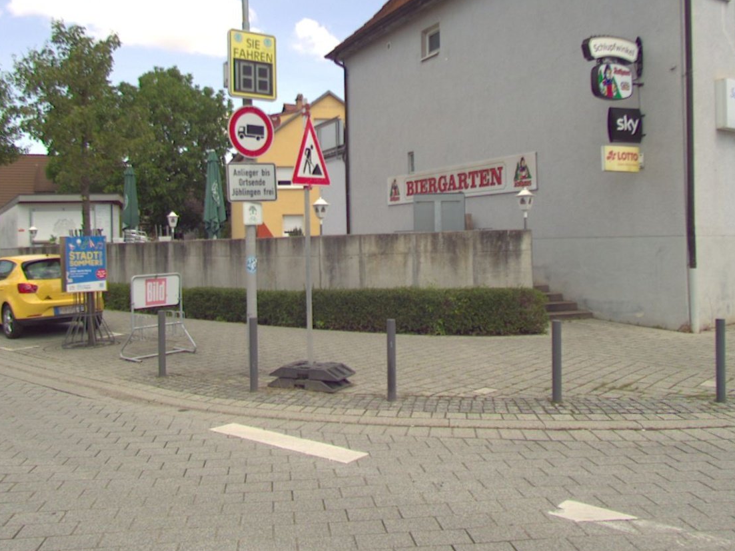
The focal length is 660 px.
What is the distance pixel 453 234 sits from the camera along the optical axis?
457 inches

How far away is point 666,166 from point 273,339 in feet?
22.8

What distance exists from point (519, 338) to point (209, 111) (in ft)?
148

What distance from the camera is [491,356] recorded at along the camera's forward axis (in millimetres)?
9000

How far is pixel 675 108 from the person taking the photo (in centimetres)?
1084

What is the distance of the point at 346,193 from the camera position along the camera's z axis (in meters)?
21.0

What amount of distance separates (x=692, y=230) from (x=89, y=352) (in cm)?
958

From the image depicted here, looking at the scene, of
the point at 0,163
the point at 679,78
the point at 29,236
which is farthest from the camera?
the point at 29,236

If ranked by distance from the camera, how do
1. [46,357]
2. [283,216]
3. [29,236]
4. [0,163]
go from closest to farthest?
1. [46,357]
2. [0,163]
3. [29,236]
4. [283,216]

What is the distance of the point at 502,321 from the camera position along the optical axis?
10760 millimetres

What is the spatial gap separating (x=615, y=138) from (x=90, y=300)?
975 centimetres

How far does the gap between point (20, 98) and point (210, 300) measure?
216 inches

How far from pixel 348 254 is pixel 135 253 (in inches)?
290

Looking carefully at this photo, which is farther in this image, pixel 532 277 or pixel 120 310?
pixel 120 310

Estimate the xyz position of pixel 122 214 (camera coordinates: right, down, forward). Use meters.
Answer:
(-8.29, -1.98, 21.95)

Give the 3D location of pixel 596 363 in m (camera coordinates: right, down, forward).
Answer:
(2.79, 1.04, 8.40)

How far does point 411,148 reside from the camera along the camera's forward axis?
1764 centimetres

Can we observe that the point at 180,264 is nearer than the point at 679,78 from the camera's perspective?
No

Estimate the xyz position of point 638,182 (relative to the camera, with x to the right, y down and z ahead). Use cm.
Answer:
(457, -155, 1153)

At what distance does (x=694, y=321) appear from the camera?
10.9 meters

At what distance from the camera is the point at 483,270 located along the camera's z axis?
11566 mm

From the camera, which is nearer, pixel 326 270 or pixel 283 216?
pixel 326 270

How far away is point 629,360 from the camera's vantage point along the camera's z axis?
857 cm
